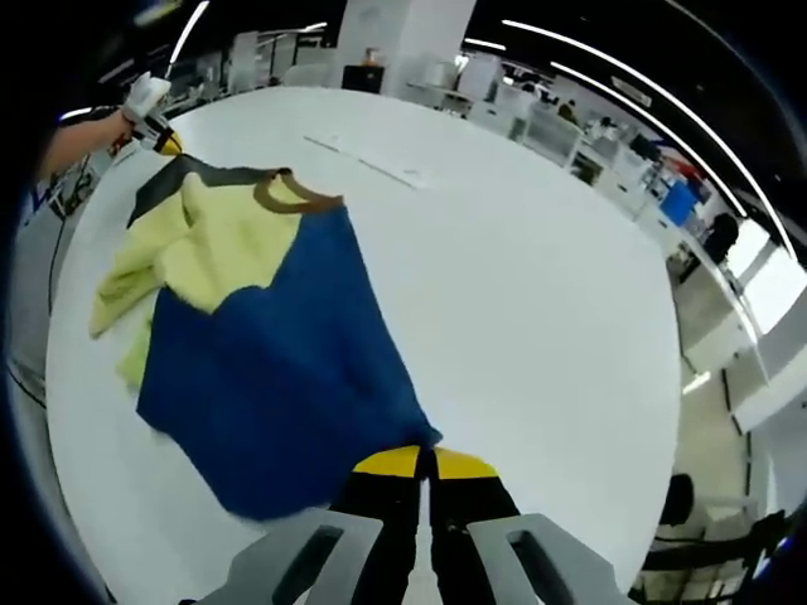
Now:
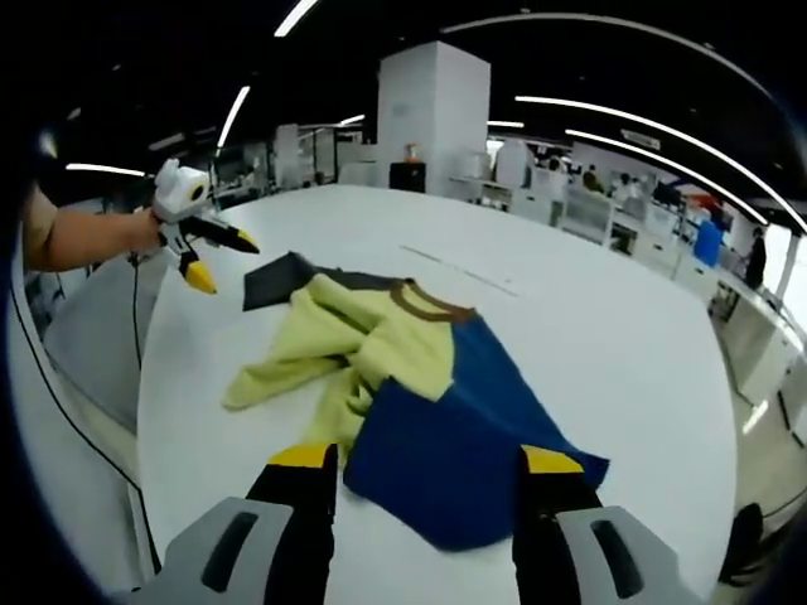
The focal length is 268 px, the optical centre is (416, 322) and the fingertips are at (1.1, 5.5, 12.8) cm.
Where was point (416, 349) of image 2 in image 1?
[228, 249]
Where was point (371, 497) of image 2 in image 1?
[169, 433]
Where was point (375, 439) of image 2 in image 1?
[162, 364]
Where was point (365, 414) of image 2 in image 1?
[151, 331]
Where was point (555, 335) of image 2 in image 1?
[444, 236]
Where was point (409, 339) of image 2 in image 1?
[227, 237]
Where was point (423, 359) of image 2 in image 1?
[231, 261]
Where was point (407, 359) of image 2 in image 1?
[203, 262]
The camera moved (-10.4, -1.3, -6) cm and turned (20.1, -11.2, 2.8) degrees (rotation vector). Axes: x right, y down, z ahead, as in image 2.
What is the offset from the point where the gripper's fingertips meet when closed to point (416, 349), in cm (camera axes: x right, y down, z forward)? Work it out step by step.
Match in image 1: (228, 249)
Lens distortion: too large to triangulate
Depth by eye ≈ 23.3 cm
Right of the camera = (x - centre x) × depth / focal length = (416 - 416) × 23.3 / 268 = 0.0 cm
Down from the camera = (y - centre y) × depth / focal length = (349 - 322) × 23.3 / 268 = 2.3 cm
Offset = (right, down, depth) - fingertips = (0.0, 2.3, 23.3) - (1.1, 5.5, 12.8) = (-1.1, -3.2, 10.5) cm
Would the fingertips close on that exact spot? no
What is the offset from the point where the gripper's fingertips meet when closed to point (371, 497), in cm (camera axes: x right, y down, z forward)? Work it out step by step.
Match in image 1: (169, 433)
Lens distortion: too large to triangulate
Depth by eye ≈ 15.4 cm
Right of the camera ≈ -3.1 cm
Down from the camera ≈ 12.1 cm
Offset = (right, down, depth) - fingertips = (-3.1, 12.1, 15.4) - (1.1, 5.5, 12.8) = (-4.2, 6.6, 2.6) cm
Would the fingertips close on that exact spot? no
